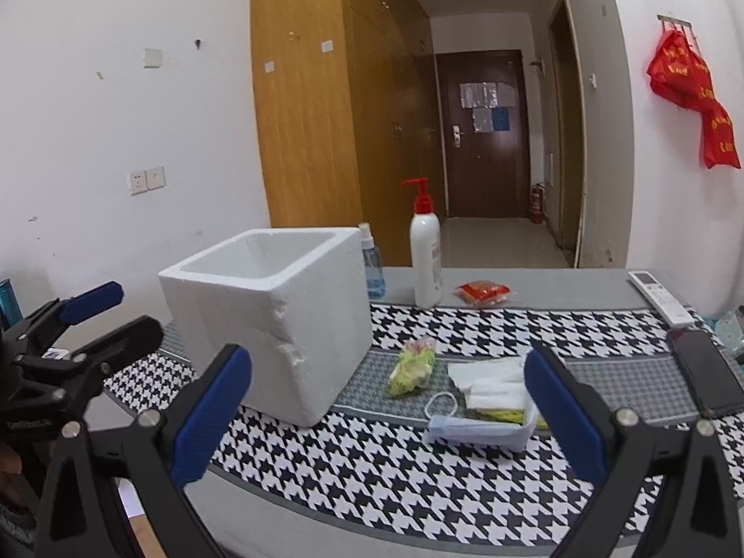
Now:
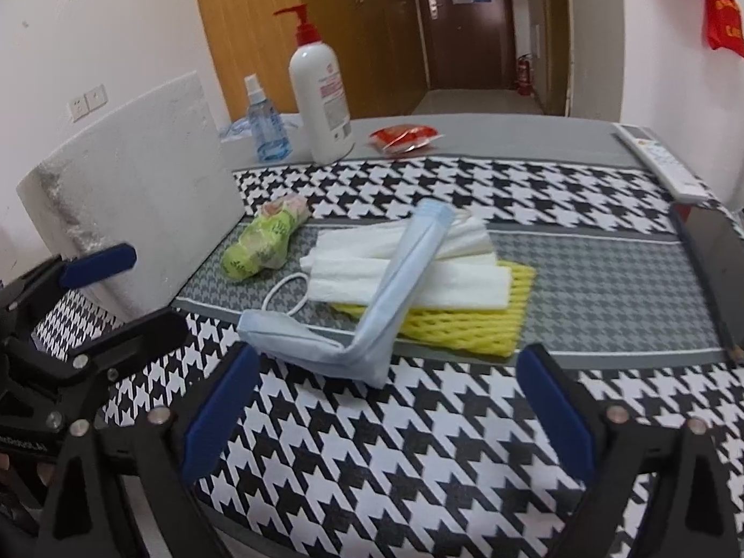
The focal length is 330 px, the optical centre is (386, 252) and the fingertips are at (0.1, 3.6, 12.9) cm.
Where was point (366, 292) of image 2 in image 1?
[506, 402]
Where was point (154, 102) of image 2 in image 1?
[337, 252]
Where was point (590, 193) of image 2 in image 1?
[615, 332]
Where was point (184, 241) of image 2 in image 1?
[344, 362]
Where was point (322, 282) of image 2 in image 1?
[478, 397]
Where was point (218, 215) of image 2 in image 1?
[362, 343]
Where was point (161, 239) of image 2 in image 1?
[333, 359]
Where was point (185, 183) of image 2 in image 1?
[348, 318]
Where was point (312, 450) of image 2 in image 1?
[488, 489]
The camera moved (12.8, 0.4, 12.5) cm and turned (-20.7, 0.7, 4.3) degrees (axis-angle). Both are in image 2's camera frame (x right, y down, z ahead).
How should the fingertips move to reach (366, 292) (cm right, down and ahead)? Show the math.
Same point in image 1: (506, 402)
Lens distortion: too large to triangulate
Estimated depth ~ 18.6 cm
Right of the camera = (x - centre x) * depth / focal length = (366 - 386) * 18.6 / 330 = -1.1 cm
Down from the camera = (y - centre y) * depth / focal length = (292 - 252) * 18.6 / 330 = 2.3 cm
Offset = (right, down, depth) - fingertips = (-1.1, 2.3, 18.6) - (0.1, 3.6, 12.9) = (-1.2, -1.3, 5.7) cm
Between the fingers? no
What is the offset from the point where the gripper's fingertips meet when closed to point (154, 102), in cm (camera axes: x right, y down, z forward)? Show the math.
Same point in image 1: (337, 252)
Lens distortion: too large to triangulate
Estimated depth ~ 19.4 cm
Right of the camera ~ -18.6 cm
Down from the camera ~ -11.9 cm
Offset = (right, down, depth) - fingertips = (-18.6, -11.9, 19.4) - (0.1, 3.6, 12.9) = (-18.7, -15.5, 6.5) cm
Between the fingers? no
